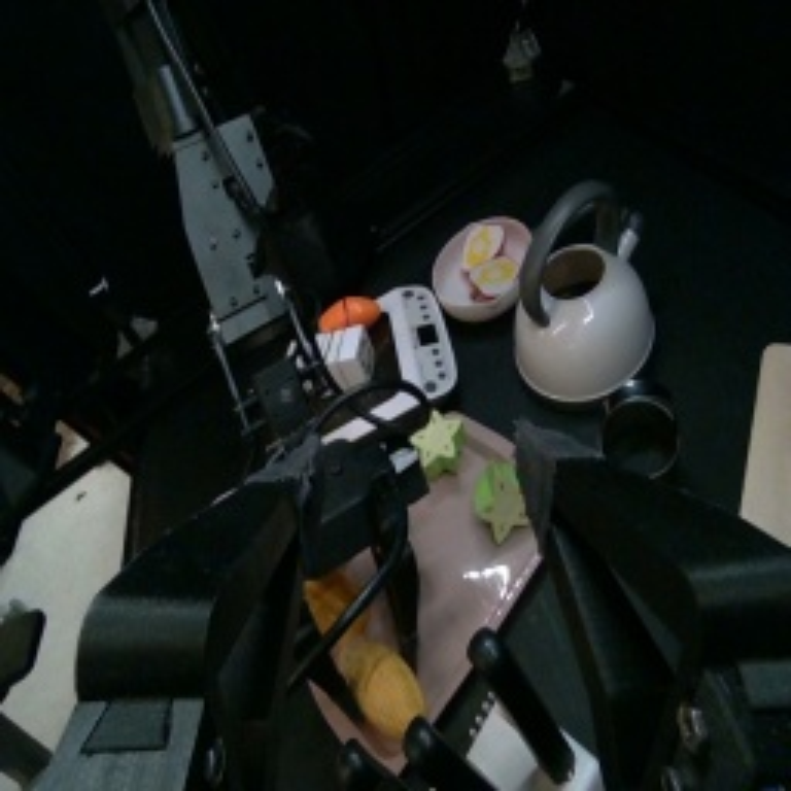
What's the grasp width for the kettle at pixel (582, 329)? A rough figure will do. About 0.11 metres across.
